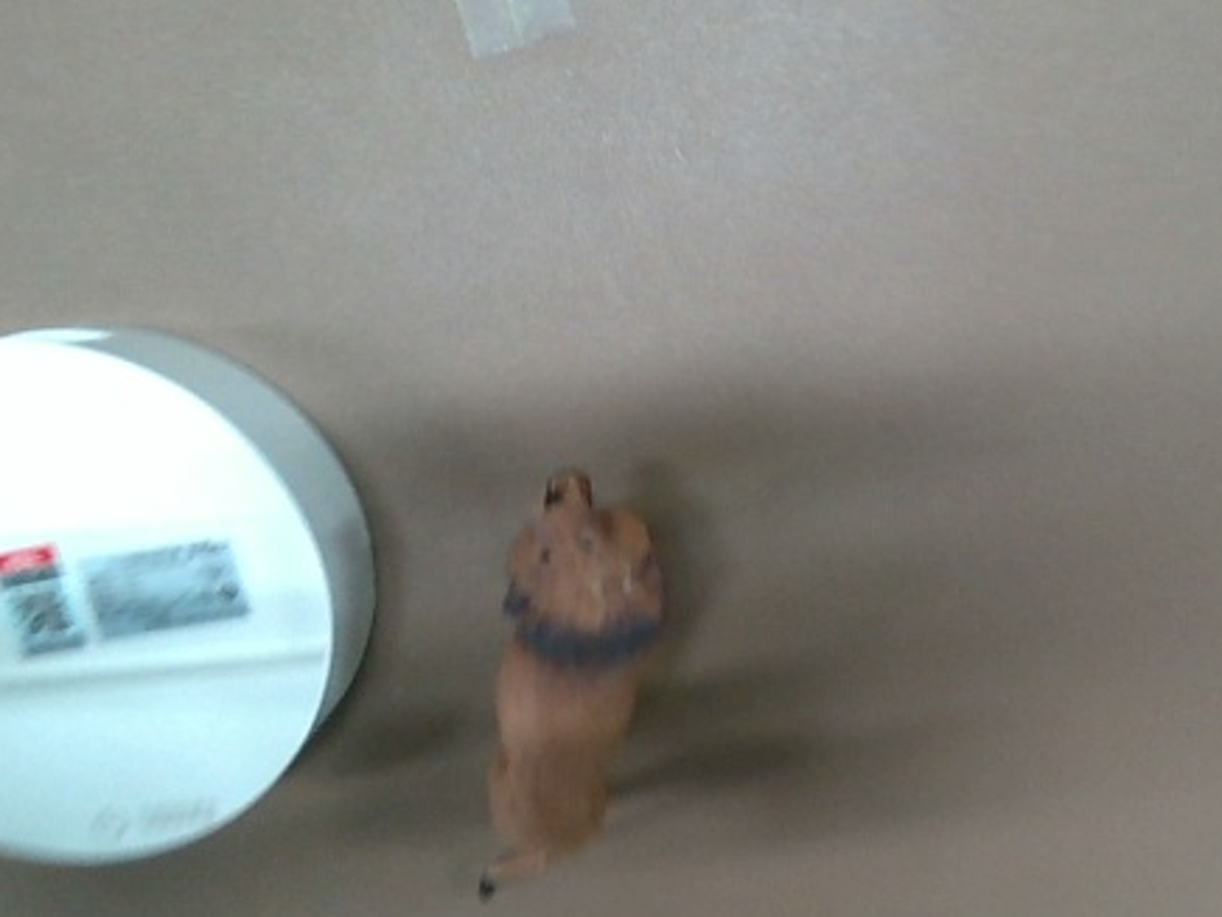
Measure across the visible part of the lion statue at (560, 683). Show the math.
True size ≈ 2.9 cm
Edge pixels: (496, 678), (636, 689)
Size in pixels = √((636 - 496)² + (689 - 678)²) = 140 px
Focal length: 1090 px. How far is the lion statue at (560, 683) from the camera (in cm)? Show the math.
Distance from the camera = focal length × true size / size in pixels = 1090 × 2.9 / 140 = 22.6 cm
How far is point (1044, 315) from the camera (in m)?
0.266
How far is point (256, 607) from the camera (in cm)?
24.2
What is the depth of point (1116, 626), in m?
0.289
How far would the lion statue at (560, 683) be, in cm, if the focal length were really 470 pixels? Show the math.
Distance from the camera = focal length × true size / size in pixels = 470 × 2.9 / 140 = 9.7 cm
